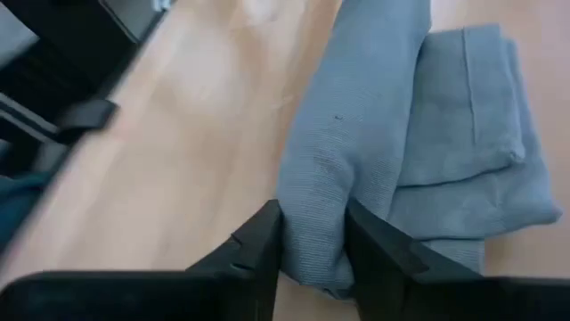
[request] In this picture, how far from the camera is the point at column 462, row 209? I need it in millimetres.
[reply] 107 mm
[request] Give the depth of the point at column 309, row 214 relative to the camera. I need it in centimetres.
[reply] 9.3 cm
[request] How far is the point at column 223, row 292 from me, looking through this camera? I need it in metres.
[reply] 0.037 m
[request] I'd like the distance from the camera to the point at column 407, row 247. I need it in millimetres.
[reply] 70 mm
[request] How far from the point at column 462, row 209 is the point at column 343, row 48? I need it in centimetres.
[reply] 8.1 cm
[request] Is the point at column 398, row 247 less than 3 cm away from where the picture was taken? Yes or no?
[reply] no
